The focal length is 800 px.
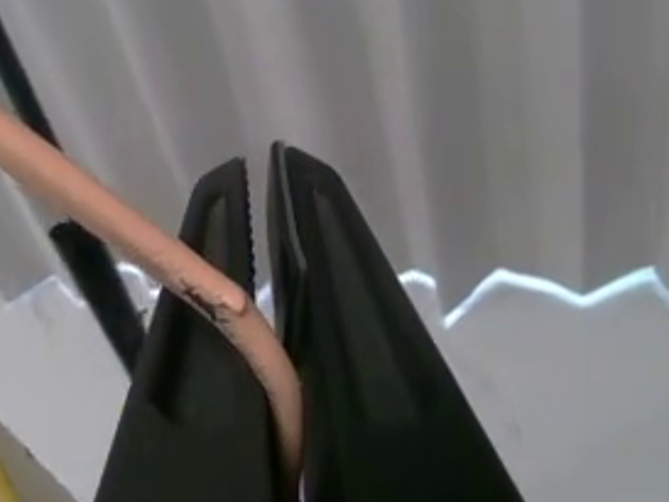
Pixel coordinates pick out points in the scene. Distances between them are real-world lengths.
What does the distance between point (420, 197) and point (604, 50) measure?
0.379 m

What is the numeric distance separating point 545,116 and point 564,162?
92mm

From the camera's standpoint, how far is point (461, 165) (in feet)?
4.392

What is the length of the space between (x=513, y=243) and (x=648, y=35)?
45.1 centimetres

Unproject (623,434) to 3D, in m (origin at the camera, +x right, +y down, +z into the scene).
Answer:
(0.432, 0.277, 1.318)

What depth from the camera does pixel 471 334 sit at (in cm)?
148.2

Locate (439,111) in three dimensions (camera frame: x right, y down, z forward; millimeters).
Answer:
(159, -220, 1266)

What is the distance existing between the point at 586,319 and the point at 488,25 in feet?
1.890

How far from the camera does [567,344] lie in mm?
1443

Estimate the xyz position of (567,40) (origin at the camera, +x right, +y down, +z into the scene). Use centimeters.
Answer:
(31.8, -29.5, 114.8)

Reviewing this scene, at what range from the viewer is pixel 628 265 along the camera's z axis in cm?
145.7

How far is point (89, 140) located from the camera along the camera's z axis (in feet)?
4.575

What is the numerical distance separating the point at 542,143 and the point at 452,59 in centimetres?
20.4

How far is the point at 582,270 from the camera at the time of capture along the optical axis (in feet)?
4.772

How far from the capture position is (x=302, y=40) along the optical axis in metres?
1.208

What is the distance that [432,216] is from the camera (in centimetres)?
140.5

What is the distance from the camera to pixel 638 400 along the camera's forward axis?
1.352 meters

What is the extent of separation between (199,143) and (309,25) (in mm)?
317
